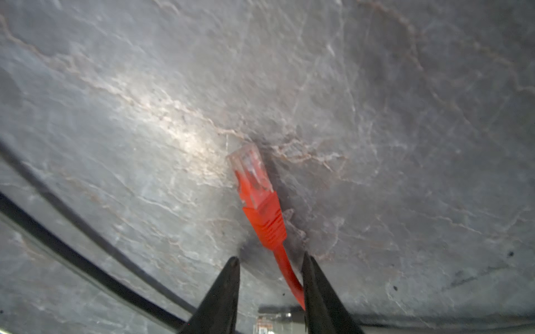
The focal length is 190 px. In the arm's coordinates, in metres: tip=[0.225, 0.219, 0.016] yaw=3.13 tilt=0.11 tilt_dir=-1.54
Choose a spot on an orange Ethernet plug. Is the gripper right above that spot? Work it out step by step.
Orange Ethernet plug: pixel (251, 176)
Where the gripper would land: (268, 257)
Error right in the image ≈ -0.006 m
Error up in the image ≈ 0.048 m
Image right, in the arm's axes = (cos(yaw), sin(yaw)) = (cos(3.13), sin(3.13)) = (-1.000, 0.012)
Image up, in the arm's axes = (-sin(yaw), cos(yaw)) = (-0.012, -1.000)
Move = error right × image right + error up × image up = -0.006 × (-1.000, 0.012) + 0.048 × (-0.012, -1.000) = (0.005, -0.048) m
Target = tip + move = (0.225, 0.219) + (0.005, -0.048) = (0.230, 0.171) m
Length of the move = √(0.005² + (-0.048)²) = 0.048 m
Lined up (within 0.02 m)? 0.048 ≥ 0.02, so no
